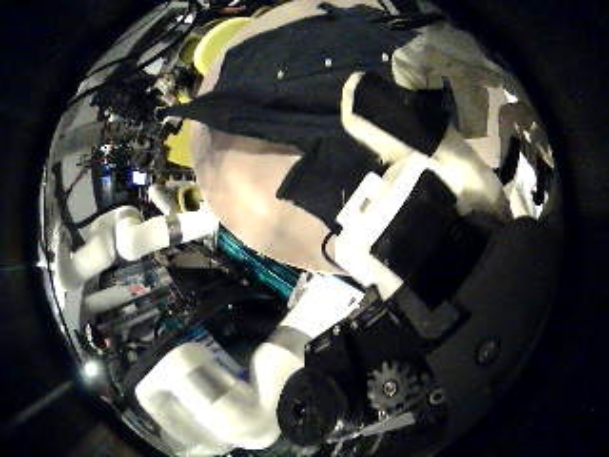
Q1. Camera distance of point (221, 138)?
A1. around 0.293 m

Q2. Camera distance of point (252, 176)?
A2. around 0.265 m

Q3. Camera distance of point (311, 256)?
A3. around 0.236 m

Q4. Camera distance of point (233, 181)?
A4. around 0.294 m

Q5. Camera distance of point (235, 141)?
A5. around 0.273 m

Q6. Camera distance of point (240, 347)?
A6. around 0.238 m

